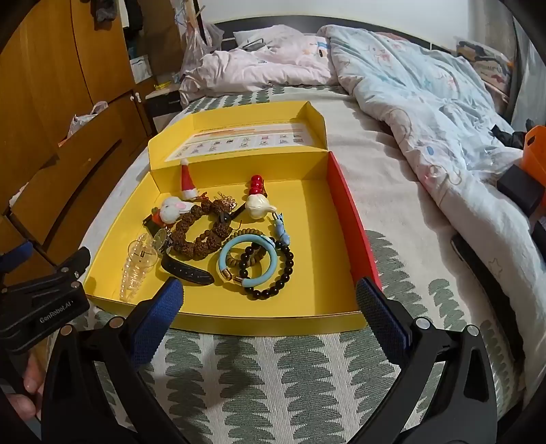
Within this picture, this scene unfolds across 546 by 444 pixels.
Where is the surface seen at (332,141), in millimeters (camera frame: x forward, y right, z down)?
(414, 133, -166)

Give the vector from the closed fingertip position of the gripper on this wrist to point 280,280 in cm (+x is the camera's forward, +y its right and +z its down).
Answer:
(8.4, 1.0, 2.6)

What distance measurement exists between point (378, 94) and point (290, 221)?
21.21 inches

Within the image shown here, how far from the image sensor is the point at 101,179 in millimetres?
855

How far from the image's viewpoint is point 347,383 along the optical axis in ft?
0.477

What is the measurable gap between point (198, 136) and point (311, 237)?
38.0 centimetres

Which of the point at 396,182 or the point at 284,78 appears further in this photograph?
the point at 284,78

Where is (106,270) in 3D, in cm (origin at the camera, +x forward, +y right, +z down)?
(22.4, -22.6, 7.0)

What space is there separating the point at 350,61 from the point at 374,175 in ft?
2.266

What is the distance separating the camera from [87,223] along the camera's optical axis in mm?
782

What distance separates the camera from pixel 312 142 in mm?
350

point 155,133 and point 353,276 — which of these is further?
point 155,133

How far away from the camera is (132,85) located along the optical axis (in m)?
1.071

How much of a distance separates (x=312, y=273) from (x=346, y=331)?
7.5 cm

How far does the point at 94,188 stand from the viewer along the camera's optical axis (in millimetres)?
807

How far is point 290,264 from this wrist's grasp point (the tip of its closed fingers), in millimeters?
102

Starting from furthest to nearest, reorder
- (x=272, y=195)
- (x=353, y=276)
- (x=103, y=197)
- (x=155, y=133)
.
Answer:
1. (x=155, y=133)
2. (x=103, y=197)
3. (x=272, y=195)
4. (x=353, y=276)

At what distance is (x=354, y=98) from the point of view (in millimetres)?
617

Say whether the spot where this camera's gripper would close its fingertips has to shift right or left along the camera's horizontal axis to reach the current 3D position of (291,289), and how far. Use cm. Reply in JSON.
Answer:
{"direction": "right", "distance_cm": 2.2}

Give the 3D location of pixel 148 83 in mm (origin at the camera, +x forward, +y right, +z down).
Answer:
(1266, -1003, -1128)

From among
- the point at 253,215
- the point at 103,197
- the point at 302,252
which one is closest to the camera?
the point at 302,252

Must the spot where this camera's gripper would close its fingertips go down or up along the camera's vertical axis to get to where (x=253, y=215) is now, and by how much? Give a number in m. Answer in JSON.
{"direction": "up", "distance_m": 0.042}

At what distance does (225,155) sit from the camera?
33.7 centimetres

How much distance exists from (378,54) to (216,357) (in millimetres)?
1225

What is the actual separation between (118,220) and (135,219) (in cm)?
4.1

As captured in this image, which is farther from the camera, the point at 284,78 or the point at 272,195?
the point at 284,78

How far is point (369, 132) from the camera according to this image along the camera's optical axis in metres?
0.429
